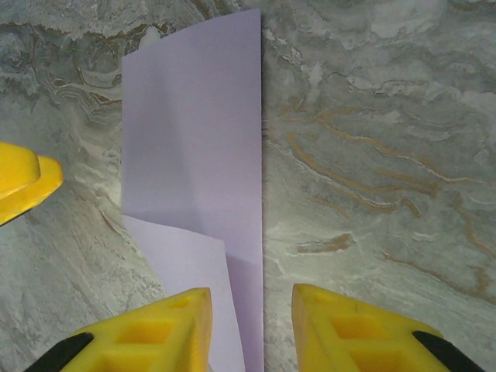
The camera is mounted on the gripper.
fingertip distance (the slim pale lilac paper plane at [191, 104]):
11 cm.
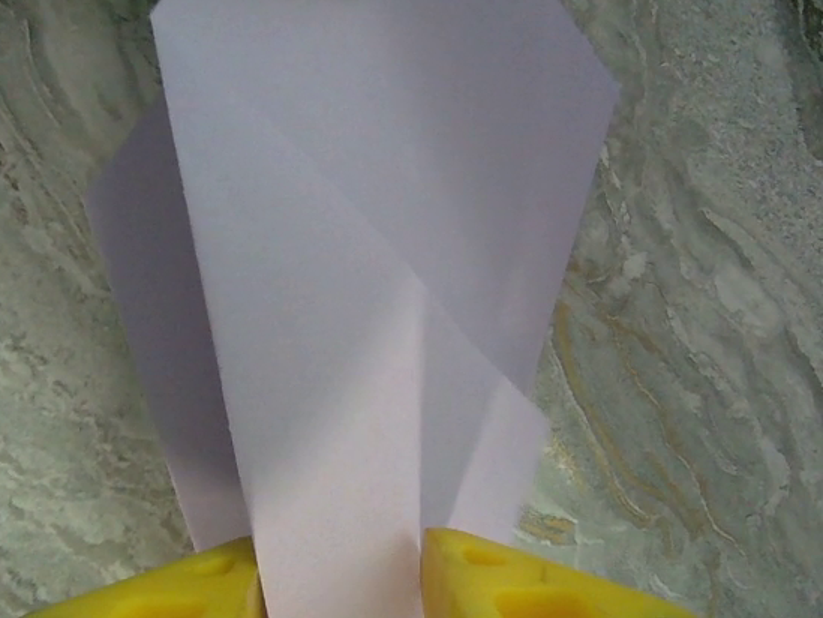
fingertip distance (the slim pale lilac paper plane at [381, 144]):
8 cm.
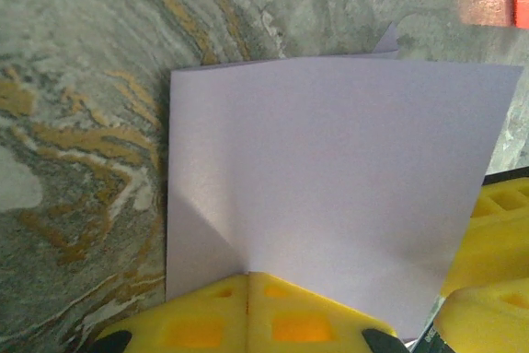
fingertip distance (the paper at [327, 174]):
4 cm.
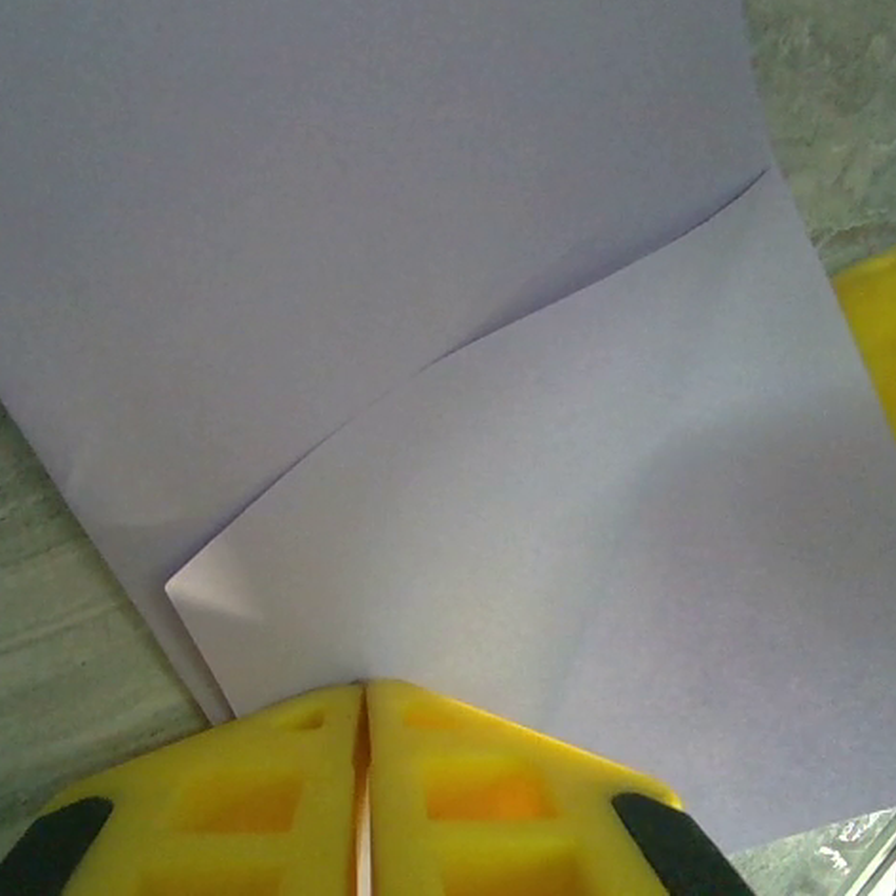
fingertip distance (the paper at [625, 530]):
5 cm.
